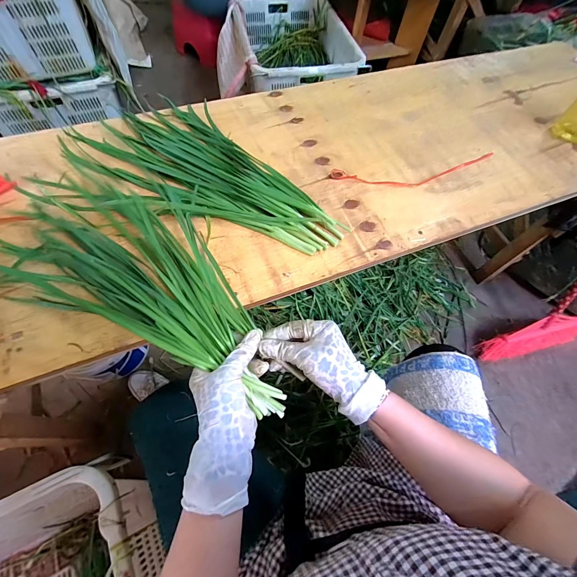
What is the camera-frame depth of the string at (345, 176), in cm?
53.1
